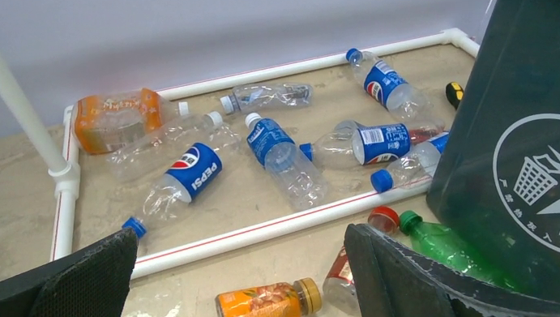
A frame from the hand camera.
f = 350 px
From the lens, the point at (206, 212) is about 20.8 inches away.
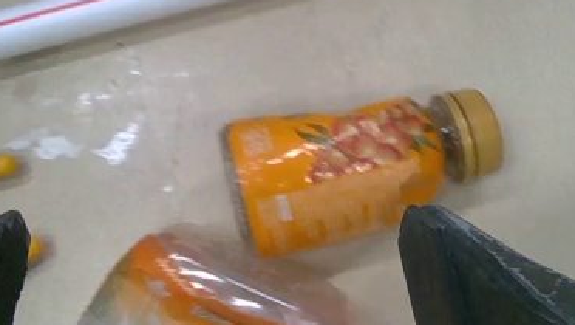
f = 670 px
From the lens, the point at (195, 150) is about 13.3 inches away.
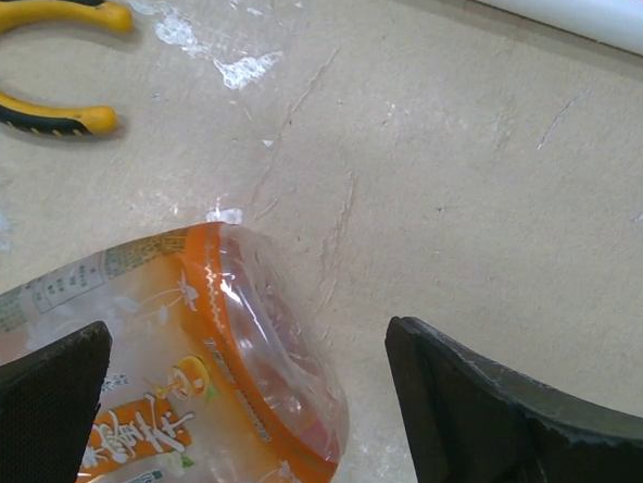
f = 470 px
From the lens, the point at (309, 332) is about 8.4 inches away.
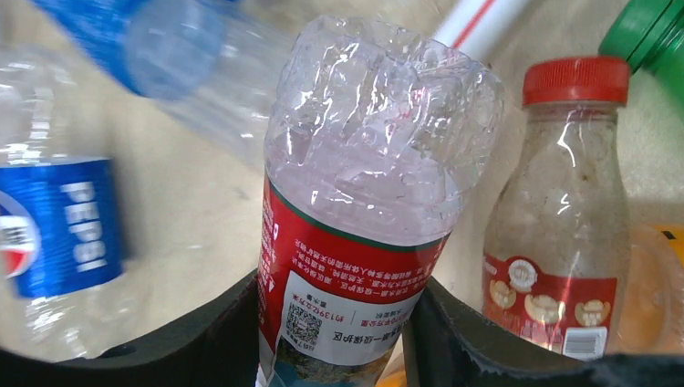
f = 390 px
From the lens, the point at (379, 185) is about 3.2 inches away.
